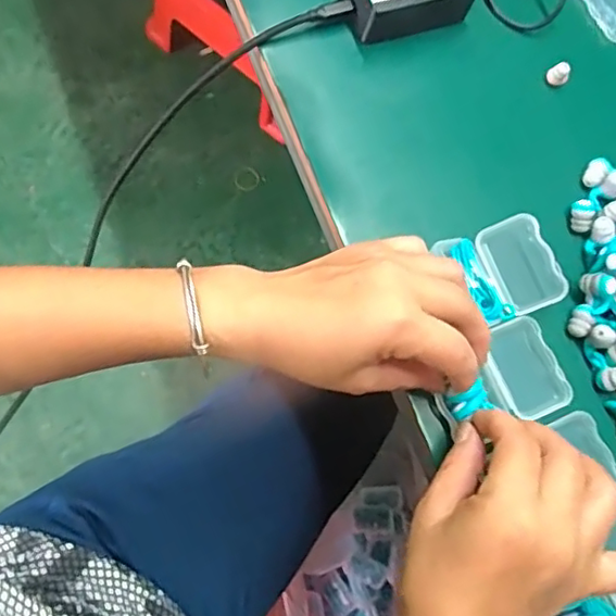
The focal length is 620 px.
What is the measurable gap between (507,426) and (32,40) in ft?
3.958

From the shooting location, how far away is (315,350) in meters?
0.301

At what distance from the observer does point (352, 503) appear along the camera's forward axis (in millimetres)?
848

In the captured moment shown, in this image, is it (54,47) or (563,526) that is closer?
(563,526)

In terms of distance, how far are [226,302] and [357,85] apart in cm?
18.7

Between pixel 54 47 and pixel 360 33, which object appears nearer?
pixel 360 33

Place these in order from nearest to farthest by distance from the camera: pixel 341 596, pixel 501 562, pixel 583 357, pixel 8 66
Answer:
pixel 501 562
pixel 583 357
pixel 341 596
pixel 8 66

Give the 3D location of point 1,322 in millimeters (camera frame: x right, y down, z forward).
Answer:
(-149, 7, 294)

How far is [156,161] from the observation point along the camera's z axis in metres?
1.147

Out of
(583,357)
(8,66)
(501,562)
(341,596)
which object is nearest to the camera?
(501,562)

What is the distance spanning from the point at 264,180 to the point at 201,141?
0.142 m

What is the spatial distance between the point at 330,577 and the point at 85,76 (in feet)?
3.252

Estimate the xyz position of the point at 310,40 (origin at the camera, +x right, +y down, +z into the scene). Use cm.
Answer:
(0.1, -17.6, 40.8)

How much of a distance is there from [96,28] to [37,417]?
75.7cm

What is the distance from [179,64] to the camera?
1.187m

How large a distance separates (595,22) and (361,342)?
0.321m

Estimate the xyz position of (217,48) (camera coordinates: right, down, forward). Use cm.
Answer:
(-17.2, -49.3, 116.5)

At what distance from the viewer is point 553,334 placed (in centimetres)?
38.8

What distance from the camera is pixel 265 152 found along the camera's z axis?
1.177 m

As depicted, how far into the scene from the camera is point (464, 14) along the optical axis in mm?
427

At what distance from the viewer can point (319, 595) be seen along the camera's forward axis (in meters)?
0.880

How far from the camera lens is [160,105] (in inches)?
45.43

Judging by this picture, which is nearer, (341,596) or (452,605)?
(452,605)
